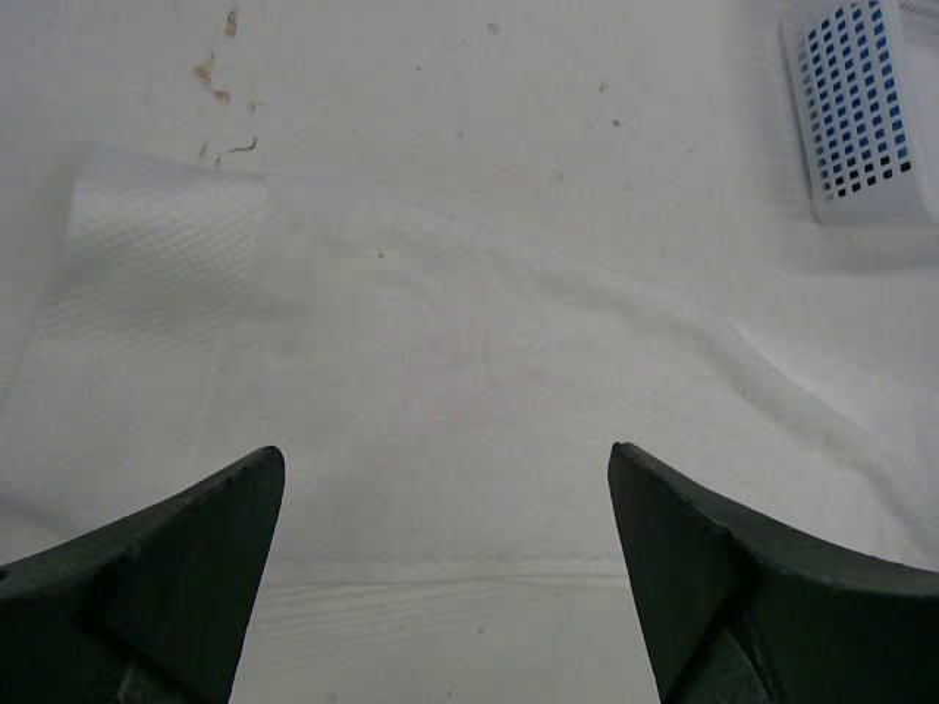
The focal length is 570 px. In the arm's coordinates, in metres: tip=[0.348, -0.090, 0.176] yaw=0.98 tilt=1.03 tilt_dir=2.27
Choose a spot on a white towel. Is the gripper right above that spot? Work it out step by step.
White towel: at (445, 374)
Spot straight below the gripper: (325, 440)
Offset right in the image ≈ 0.066 m
Offset up in the image ≈ 0.037 m
Image right, in the arm's axes = (cos(yaw), sin(yaw)) = (cos(0.98), sin(0.98)) = (0.557, 0.830)
Image up, in the arm's axes = (-sin(yaw), cos(yaw)) = (-0.830, 0.557)
Move = offset right × image right + offset up × image up = 0.066 × (0.557, 0.830) + 0.037 × (-0.830, 0.557) = (0.006, 0.075) m
Target = tip + move = (0.348, -0.090) + (0.006, 0.075) = (0.354, -0.015) m
Distance to move = √(0.006² + 0.075²) = 0.075 m
Lined up (within 0.02 m)? 0.075 ≥ 0.02, so no
